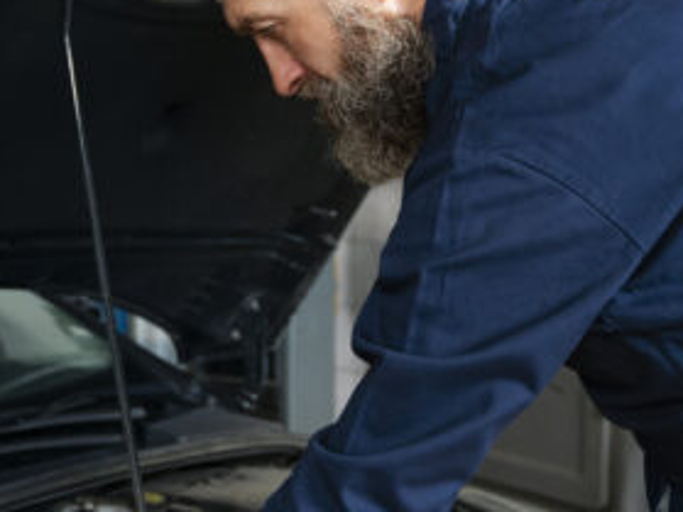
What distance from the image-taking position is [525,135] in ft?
3.96

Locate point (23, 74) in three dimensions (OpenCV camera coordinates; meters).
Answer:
(-0.43, -0.25, 1.81)

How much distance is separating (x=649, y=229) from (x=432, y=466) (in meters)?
0.29

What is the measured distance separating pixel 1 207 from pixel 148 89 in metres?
0.29

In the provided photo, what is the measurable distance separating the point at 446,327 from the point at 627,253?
175 millimetres

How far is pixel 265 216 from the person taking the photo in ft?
7.83

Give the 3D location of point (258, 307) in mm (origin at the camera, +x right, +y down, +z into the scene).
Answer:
(-158, 97, 2541)

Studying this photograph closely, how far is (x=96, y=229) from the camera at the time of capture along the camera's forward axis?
178 cm

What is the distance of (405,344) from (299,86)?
0.39 m

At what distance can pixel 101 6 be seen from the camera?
69.9 inches

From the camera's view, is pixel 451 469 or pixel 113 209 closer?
pixel 451 469

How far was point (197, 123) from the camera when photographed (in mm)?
2114

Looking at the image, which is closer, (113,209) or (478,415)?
(478,415)

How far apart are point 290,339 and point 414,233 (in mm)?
3551

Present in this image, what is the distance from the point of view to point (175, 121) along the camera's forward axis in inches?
82.0

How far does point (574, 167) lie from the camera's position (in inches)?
47.3

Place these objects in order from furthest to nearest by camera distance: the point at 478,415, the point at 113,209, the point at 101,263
the point at 113,209 → the point at 101,263 → the point at 478,415

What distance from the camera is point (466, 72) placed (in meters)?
1.28

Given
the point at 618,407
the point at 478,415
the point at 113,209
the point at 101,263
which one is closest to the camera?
the point at 478,415

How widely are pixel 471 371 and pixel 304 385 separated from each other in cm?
368

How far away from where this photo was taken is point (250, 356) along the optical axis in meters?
2.59

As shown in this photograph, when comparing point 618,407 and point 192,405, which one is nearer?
point 618,407

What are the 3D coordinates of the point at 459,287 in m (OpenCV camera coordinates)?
(0.10, 0.03, 1.20)
